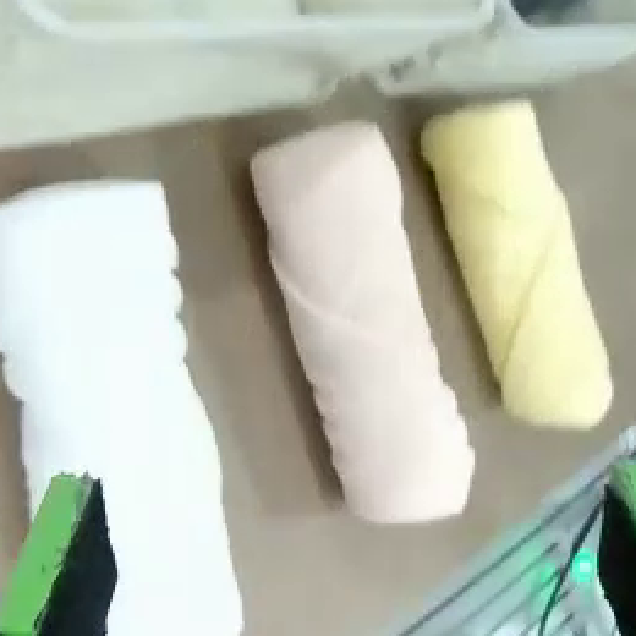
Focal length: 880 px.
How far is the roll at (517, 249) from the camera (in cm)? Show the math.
True size ≈ 21.9 cm
Edges: (472, 108), (574, 427)
Size in pixels = √((574 - 472)² + (427 - 108)²) = 335 px
Distance = focal length × true size / size in pixels = 880 × 21.9 / 335 = 57.5 cm
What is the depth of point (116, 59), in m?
0.320
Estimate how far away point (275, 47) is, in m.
0.368
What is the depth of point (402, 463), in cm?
44.9
